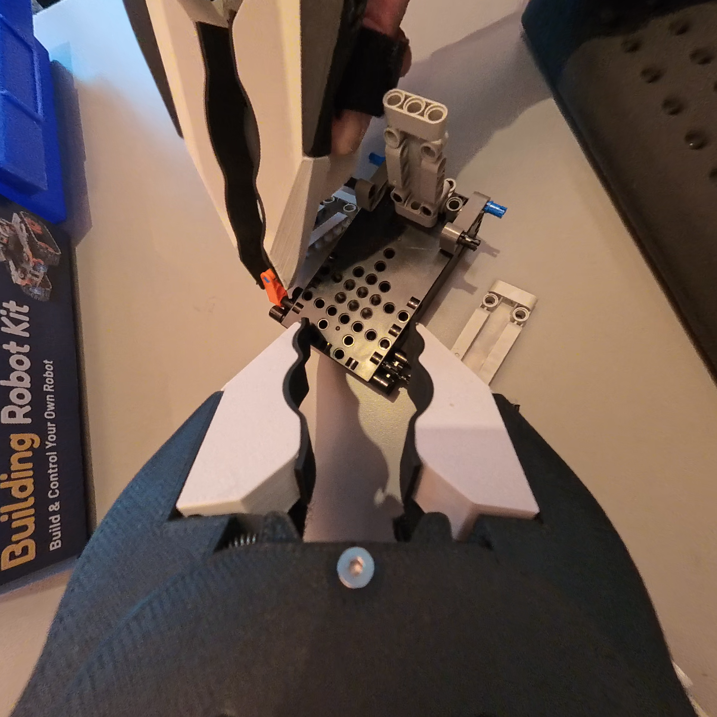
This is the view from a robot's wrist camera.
The depth of the surface at 21,107 is 0.203 m.
As for the surface at 513,714 and the surface at 302,75, the farther away is the surface at 302,75.
The camera sees the surface at 515,190 at a depth of 0.172 m.
